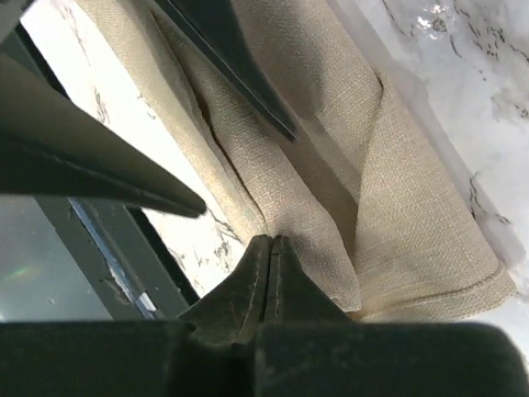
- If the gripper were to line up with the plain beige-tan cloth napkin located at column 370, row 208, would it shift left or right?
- right
